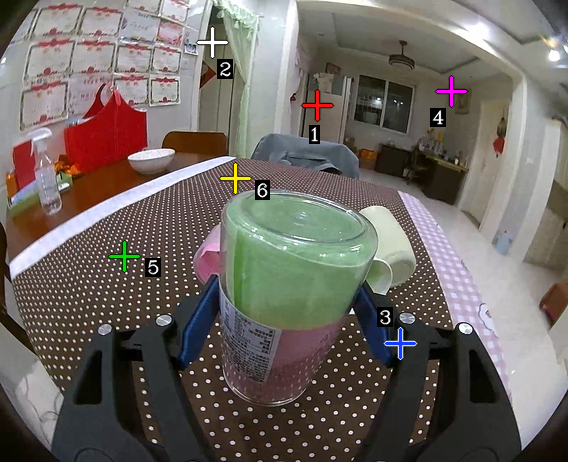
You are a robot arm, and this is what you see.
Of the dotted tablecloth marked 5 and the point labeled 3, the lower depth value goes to the point labeled 3.
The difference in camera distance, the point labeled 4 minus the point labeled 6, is 2.54 metres.
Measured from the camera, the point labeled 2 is 1.76 metres away.
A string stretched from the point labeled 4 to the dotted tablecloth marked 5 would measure 5.58 metres.
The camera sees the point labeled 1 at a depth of 3.42 metres.
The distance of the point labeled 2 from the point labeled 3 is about 2.77 metres.
